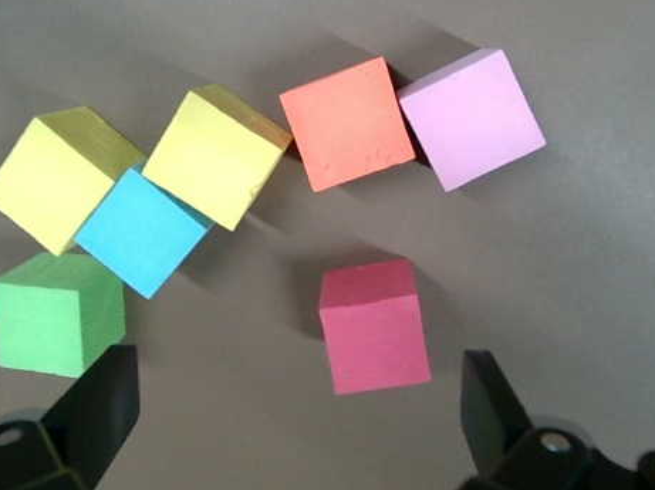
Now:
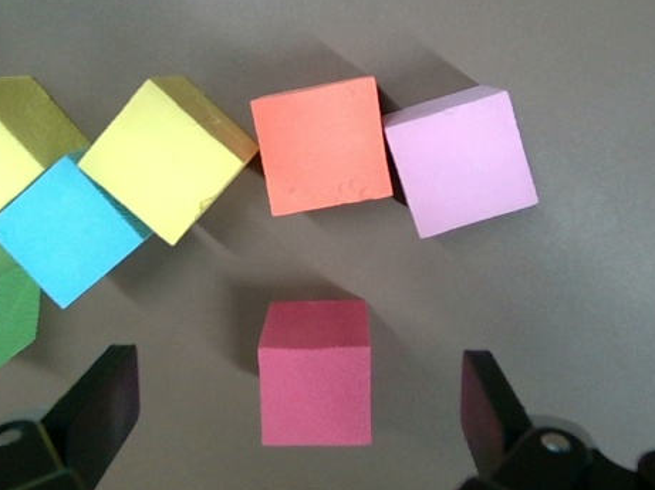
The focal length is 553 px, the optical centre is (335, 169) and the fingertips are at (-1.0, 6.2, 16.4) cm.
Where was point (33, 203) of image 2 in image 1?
[109, 213]
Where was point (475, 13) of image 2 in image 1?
out of view
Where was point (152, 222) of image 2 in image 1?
[212, 213]
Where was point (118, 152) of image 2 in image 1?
[174, 158]
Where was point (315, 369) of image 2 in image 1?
[371, 321]
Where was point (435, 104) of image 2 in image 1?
[442, 72]
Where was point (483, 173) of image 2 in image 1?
[493, 126]
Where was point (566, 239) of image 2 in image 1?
[582, 175]
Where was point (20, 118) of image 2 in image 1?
[86, 142]
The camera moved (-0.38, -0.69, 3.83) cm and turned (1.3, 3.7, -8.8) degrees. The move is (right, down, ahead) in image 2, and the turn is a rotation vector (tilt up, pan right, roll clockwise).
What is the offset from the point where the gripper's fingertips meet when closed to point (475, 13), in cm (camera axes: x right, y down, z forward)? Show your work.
Same point in image 1: out of view, so can't triangulate
Depth by eye ~ 31.5 cm
Right of the camera = (x - centre x) * depth / focal length = (475 - 335) * 31.5 / 553 = 8.0 cm
Down from the camera = (y - centre y) * depth / focal length = (13 - 169) * 31.5 / 553 = -8.9 cm
From the fingertips = (right, down, depth) - fingertips = (8.0, -8.9, 31.5) - (-1.0, 6.2, 16.4) = (9.0, -15.1, 15.1) cm
Between the fingers? no
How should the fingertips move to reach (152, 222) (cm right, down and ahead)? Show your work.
Same point in image 1: (212, 213)
Lens distortion: small
Corrected for the turn = (212, 213) rotated by (-1.3, -3.7, 8.8) degrees = (167, 204)
Disparity in y = 204 - 222 = -18 px
Pixels from centre = 204 - 169 = 35 px
Depth = (focal length * move down - pixels from centre * move ahead) / disparity = (553 * (-0.69) - 35 * 3.83) / (-18) = (-381.57 - 134.05) / (-18) = -515.62 / (-18) = 28.6 cm
Right of the camera = (x - centre x) * depth / focal length = (152 - 335) * 28.6 / 553 = -9.5 cm
Down from the camera = (y - centre y) * depth / focal length = (222 - 169) * 28.6 / 553 = 2.7 cm
From the fingertips = (right, down, depth) - fingertips = (-9.5, 2.7, 28.6) - (-1.0, 6.2, 16.4) = (-8.5, -3.5, 12.2) cm
Between the fingers? no
